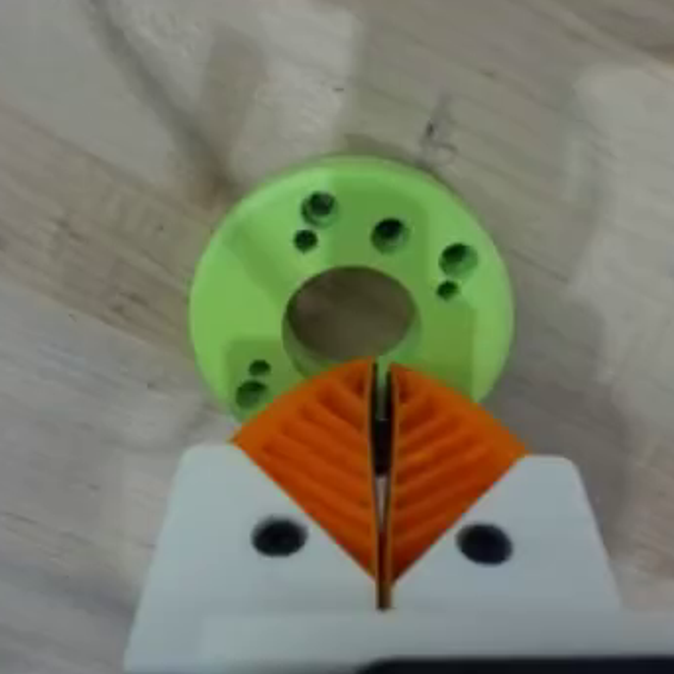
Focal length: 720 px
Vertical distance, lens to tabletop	8 inches.
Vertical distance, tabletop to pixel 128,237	0 inches.
